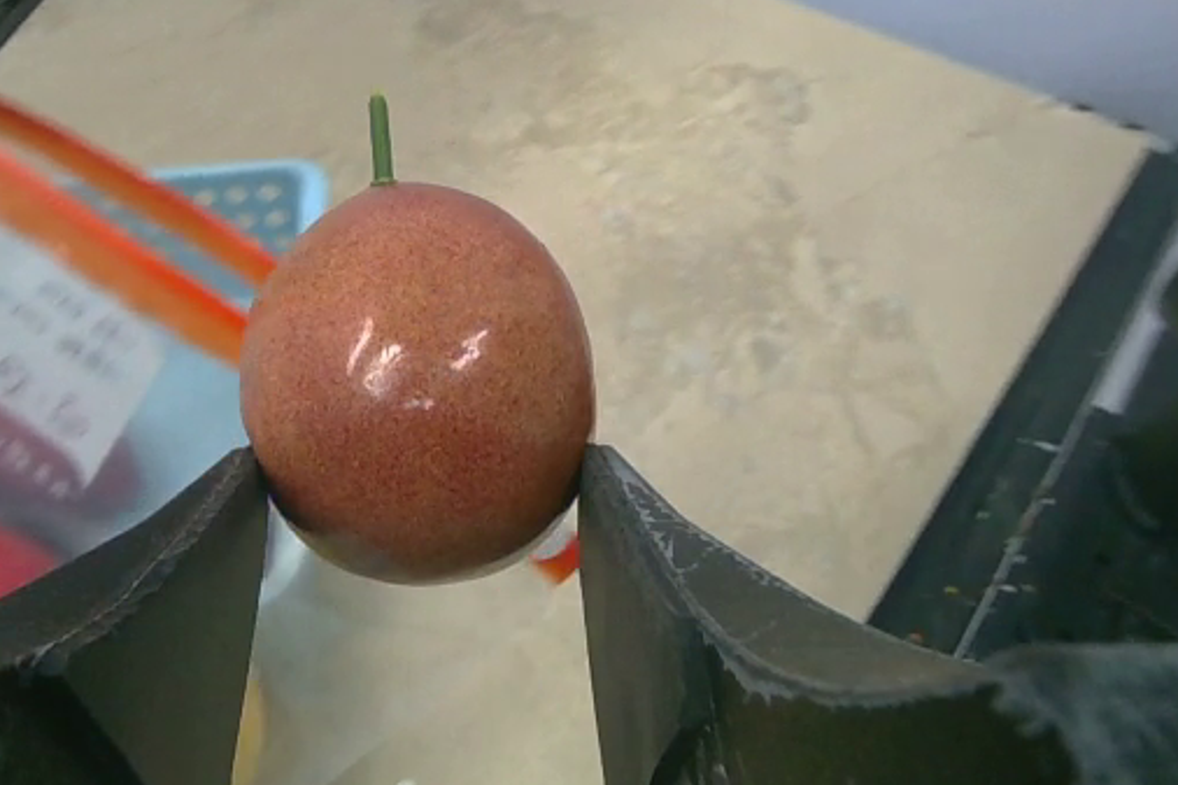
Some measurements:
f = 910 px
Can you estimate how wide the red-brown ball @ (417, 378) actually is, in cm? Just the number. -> 5.2
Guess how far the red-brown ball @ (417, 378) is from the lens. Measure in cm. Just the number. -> 12.3
